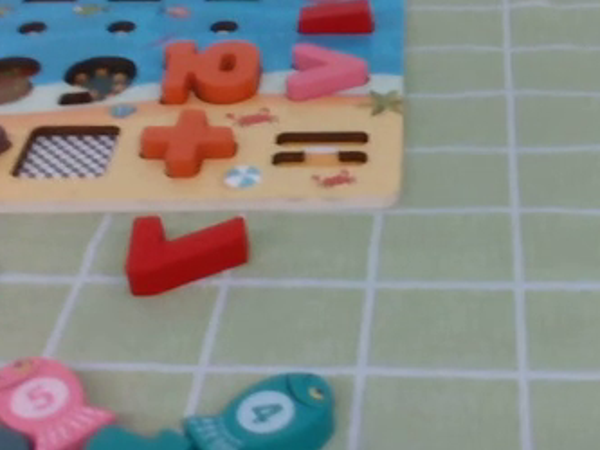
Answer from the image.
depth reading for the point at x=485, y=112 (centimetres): 46.0
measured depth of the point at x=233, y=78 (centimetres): 46.6
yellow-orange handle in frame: no
